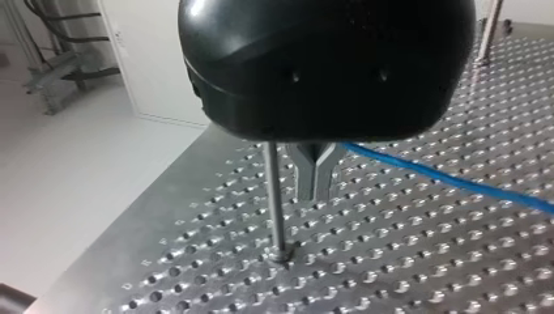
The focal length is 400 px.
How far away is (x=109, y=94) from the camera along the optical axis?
75.31 inches

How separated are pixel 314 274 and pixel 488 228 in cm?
13.1

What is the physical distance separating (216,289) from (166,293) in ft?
0.104

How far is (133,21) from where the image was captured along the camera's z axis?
1430mm

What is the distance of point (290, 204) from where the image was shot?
0.312m

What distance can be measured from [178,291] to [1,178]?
1.551 m

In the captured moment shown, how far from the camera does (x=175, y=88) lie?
1.547 m

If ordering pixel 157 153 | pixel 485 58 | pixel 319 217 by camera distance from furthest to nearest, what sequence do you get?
pixel 157 153
pixel 485 58
pixel 319 217

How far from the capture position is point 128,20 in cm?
143.7

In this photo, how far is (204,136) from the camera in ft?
1.295

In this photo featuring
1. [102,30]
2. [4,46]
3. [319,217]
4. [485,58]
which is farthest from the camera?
[4,46]

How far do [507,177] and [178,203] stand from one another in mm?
267

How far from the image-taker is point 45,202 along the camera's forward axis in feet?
4.429

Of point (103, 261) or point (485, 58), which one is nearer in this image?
point (103, 261)

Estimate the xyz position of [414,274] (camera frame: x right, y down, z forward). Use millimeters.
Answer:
(85, 67, 255)

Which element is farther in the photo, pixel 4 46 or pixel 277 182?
pixel 4 46

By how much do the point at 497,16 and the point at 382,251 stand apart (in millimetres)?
344

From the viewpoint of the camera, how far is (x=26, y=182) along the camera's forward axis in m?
1.438

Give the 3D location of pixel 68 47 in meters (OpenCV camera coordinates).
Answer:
(-0.989, -0.564, 1.851)

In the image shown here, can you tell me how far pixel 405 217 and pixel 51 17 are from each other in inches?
75.75

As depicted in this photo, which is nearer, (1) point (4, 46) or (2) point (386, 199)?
(2) point (386, 199)

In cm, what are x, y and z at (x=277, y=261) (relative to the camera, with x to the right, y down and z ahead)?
(-0.3, 6.2, 26.8)

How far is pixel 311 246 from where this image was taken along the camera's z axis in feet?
0.909
